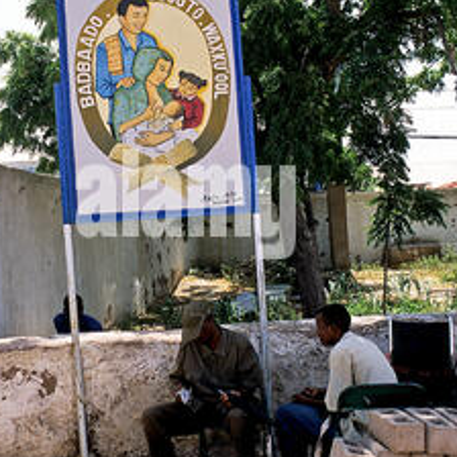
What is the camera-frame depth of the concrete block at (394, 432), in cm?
371.9
